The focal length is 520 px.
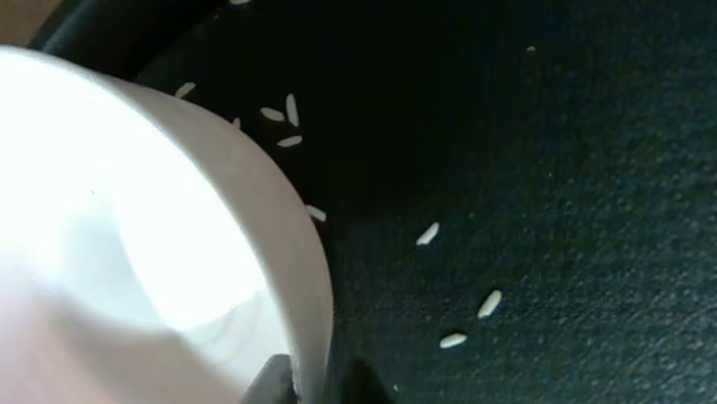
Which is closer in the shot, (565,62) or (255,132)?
(565,62)

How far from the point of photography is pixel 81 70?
81 millimetres

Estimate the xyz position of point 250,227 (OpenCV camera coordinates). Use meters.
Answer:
(-0.018, 0.004, 0.086)

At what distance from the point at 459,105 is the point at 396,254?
3.6cm

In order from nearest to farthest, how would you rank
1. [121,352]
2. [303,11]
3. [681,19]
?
[681,19] < [303,11] < [121,352]

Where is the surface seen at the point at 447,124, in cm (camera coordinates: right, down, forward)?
(1.8, -1.6, 10.9)

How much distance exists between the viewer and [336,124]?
11.7 cm

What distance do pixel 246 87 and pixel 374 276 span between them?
0.179 feet

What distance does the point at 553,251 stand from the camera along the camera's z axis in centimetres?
10.8

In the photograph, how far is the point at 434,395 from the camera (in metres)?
0.124

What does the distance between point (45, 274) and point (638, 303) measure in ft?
0.487

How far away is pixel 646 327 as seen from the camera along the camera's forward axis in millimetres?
106

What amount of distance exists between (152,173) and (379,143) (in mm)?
58

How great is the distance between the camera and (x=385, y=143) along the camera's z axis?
0.114m

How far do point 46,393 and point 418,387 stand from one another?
0.335ft

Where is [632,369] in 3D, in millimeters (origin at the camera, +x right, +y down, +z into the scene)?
(55, 34, 109)

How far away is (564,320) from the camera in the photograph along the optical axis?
111mm

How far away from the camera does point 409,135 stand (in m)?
0.112

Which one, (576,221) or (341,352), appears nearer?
(576,221)

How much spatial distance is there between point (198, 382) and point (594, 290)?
0.103 metres

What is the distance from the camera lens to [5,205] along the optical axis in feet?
0.418

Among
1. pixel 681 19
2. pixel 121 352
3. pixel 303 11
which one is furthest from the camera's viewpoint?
pixel 121 352
